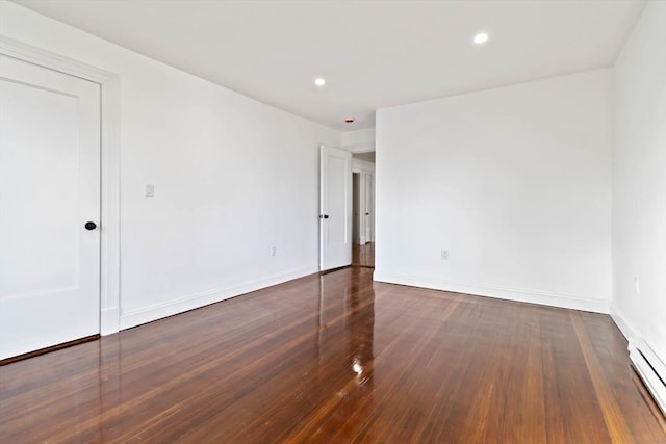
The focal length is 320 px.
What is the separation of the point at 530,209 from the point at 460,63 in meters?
1.75

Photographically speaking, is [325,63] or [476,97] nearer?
[325,63]

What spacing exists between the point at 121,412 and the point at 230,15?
8.47ft

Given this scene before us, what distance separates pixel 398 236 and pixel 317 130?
2182 millimetres

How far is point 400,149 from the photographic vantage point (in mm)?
4387

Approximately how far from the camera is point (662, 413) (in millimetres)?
1666

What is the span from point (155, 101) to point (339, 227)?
3373mm

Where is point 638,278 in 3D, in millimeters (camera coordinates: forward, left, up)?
(2387, -2277, -419)

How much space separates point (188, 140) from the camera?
10.8 ft

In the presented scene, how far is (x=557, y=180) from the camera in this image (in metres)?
3.40

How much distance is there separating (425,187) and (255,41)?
2646mm

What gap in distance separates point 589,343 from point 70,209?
419 cm

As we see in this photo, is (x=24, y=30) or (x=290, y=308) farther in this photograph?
(x=290, y=308)

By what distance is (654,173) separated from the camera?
2.07m

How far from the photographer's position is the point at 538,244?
11.5ft

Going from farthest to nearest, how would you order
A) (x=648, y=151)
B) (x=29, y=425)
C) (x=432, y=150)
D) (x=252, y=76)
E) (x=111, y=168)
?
1. (x=432, y=150)
2. (x=252, y=76)
3. (x=111, y=168)
4. (x=648, y=151)
5. (x=29, y=425)

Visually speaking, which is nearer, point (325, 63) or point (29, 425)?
point (29, 425)

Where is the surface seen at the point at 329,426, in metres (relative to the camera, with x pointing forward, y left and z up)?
(1.54, 0.02, -0.99)

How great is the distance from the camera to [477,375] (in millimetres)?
2023

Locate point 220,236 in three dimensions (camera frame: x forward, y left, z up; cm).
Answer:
(365, 129, -17)

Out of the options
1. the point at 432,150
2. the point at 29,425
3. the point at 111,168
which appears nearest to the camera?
the point at 29,425

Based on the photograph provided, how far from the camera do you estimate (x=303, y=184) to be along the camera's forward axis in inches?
193

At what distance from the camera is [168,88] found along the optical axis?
3.10m
